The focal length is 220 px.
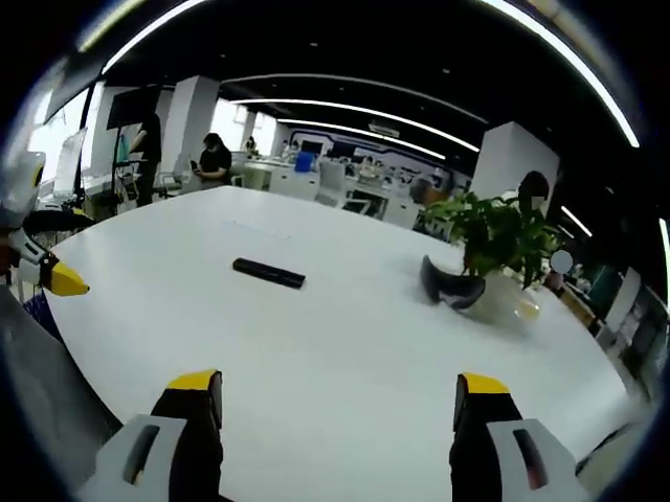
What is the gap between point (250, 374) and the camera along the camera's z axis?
0.22 m

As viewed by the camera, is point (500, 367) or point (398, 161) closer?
point (500, 367)

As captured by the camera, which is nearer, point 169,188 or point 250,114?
point 169,188

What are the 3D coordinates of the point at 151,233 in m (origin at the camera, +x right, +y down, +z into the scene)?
(-0.516, -0.099, 0.447)

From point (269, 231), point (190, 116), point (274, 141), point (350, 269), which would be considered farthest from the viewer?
point (274, 141)

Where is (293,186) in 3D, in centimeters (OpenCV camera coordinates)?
(-51.9, -98.7, 247.9)

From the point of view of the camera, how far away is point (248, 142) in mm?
4074

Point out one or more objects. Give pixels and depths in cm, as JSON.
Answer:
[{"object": "green plant", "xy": [500, 238], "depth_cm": 39.7}]

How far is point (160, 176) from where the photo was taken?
76.56 inches

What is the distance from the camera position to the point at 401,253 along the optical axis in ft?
2.38

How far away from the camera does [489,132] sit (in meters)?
2.19

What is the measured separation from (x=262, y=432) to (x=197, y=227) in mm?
583

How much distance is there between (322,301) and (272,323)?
0.357ft

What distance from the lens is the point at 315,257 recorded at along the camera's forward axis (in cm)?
54.5

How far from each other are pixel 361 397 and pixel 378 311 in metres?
0.19

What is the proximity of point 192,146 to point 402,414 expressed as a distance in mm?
4176

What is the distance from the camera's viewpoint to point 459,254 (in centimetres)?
93.5

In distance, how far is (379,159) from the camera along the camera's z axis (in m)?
4.62
